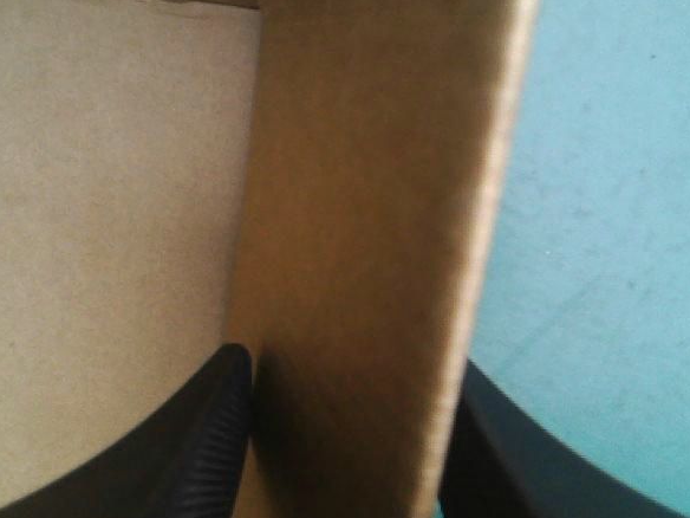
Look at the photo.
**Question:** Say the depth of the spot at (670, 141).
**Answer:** about 6.3 in

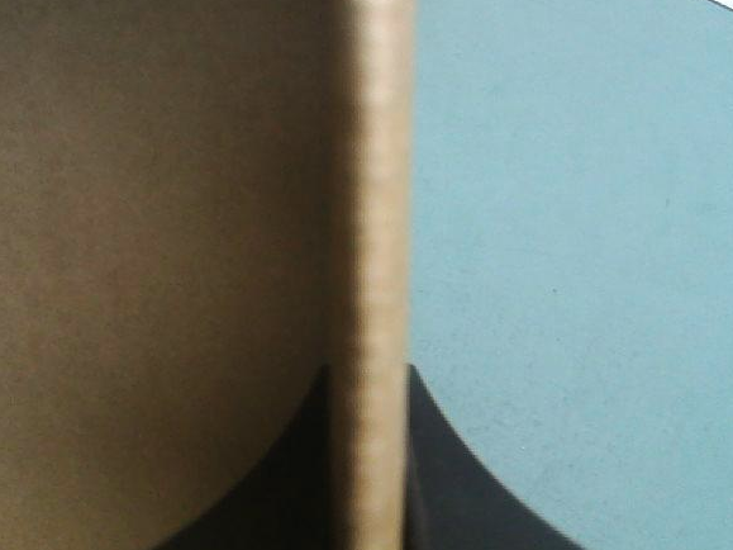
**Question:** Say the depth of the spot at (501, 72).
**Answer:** about 14.2 in

